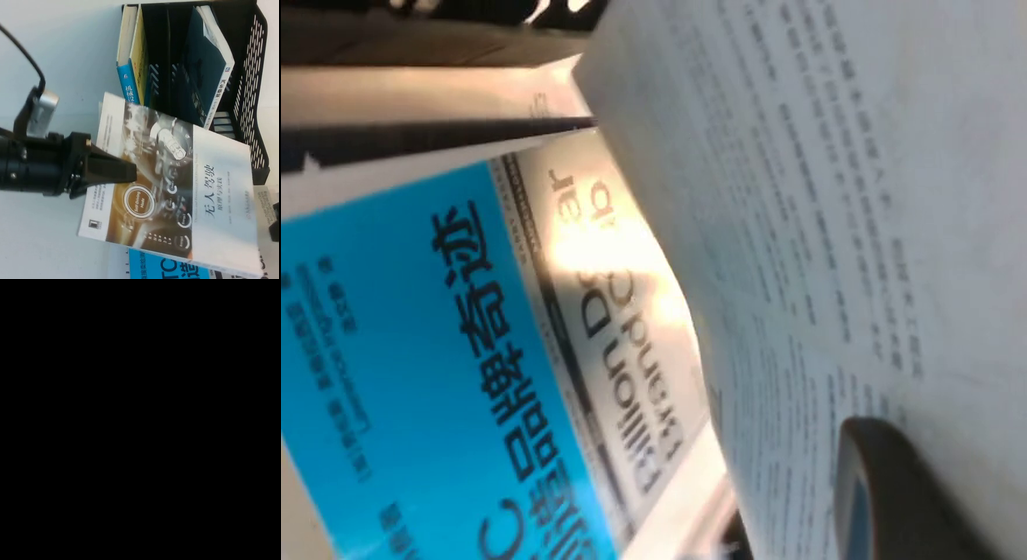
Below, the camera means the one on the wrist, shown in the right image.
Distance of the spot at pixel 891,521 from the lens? roughly 8.0 centimetres
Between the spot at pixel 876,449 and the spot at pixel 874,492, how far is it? roughly 1.2 centimetres
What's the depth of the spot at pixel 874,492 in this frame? roughly 8.7 centimetres
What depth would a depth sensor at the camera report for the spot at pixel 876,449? roughly 9.8 centimetres
